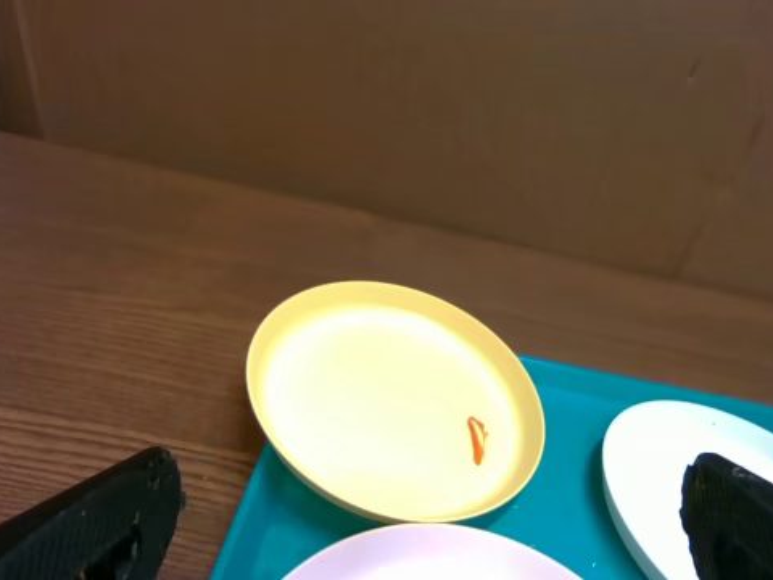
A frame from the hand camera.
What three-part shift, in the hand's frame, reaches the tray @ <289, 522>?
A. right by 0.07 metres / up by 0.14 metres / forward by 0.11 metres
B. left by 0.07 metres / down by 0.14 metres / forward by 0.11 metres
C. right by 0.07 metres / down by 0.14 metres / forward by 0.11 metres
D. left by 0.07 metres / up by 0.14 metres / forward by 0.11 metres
B
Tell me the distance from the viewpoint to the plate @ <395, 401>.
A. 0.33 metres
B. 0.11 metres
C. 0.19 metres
A
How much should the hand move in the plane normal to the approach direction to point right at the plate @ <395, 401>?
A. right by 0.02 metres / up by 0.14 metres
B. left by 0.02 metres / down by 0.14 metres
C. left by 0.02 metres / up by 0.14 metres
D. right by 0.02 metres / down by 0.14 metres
B
